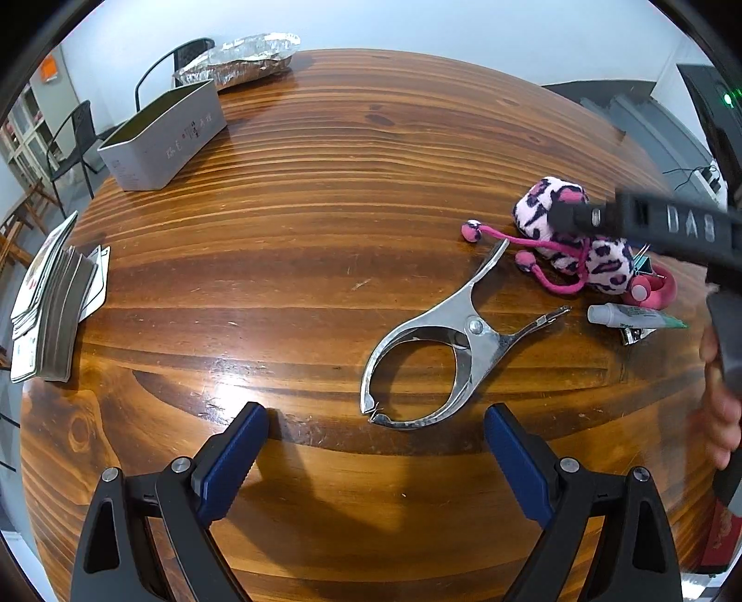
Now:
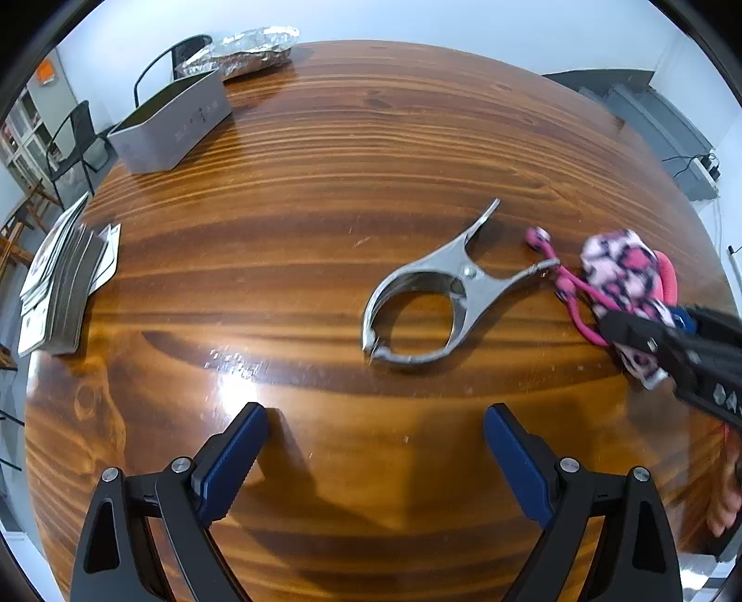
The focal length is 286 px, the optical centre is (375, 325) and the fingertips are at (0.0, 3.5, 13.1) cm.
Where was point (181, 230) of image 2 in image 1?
[170, 260]
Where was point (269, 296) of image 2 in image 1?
[263, 342]
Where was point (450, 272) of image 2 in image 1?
[454, 327]
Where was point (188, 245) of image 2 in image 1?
[178, 278]
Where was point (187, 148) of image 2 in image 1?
[179, 165]
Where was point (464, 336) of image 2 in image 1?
[467, 397]
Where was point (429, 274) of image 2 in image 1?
[433, 328]
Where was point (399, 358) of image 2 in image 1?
[398, 423]
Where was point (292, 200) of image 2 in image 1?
[288, 232]
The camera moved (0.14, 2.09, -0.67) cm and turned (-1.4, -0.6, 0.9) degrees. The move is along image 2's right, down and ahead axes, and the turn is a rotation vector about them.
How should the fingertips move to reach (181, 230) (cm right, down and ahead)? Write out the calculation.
In image 1: (170, 260)
Lens distortion: too large to triangulate
Depth ≈ 15.2 cm
Right of the camera ≈ -13.1 cm
Down from the camera ≈ -6.4 cm
From the fingertips = (right, down, depth) - fingertips = (-13.1, -6.4, 15.2) - (0.0, 3.5, 13.1) = (-13.1, -9.9, 2.1) cm
Would the fingertips close on that exact spot? no
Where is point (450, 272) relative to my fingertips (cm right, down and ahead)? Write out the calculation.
In image 1: (454, 327)
Lens distortion: small
Without the rotation = (454, 327) rotated by (1.4, 0.6, -0.9) degrees = (457, 319)
Disparity in y = 319 - 272 = 47 px
Pixels from centre = 319 - 325 = -6 px
Depth = (focal length * move down - pixels from centre * move ahead) / disparity = (286 * 2.09 - (-6) * (-0.67)) / 47 = (597.74 - 4.02) / 47 = 593.72 / 47 = 12.6 cm
Right of the camera ≈ 3.4 cm
Down from the camera ≈ -2.5 cm
From the fingertips = (right, down, depth) - fingertips = (3.4, -2.5, 12.6) - (0.0, 3.5, 13.1) = (3.4, -6.0, -0.5) cm
Would the fingertips close on that exact spot? no
